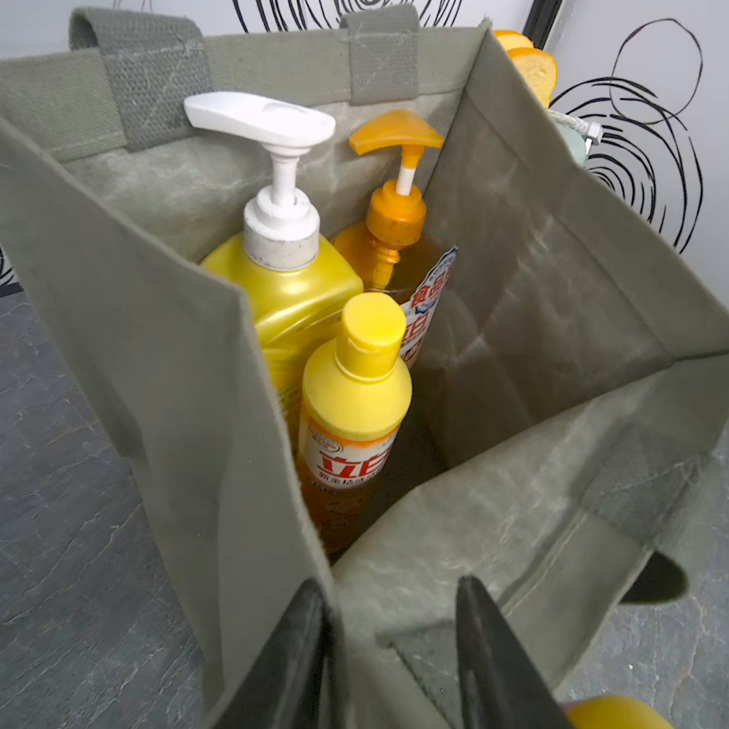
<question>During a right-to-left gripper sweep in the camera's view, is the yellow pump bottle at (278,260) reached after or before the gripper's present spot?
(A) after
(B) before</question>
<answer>A</answer>
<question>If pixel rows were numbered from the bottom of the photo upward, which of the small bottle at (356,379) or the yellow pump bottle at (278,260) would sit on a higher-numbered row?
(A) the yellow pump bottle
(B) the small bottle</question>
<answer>A</answer>
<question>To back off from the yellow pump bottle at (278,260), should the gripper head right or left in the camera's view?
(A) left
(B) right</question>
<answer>B</answer>
